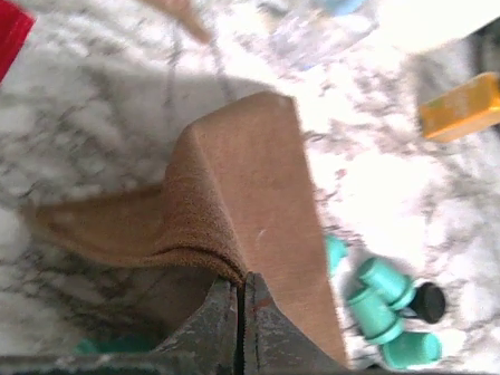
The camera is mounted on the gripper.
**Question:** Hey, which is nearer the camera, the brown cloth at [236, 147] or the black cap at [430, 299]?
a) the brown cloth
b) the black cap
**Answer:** a)

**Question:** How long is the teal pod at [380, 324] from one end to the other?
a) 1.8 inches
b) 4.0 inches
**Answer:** a)

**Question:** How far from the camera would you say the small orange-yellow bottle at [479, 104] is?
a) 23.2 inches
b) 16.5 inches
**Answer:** b)

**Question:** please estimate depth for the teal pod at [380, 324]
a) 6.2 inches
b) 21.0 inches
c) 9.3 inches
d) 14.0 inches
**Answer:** d)

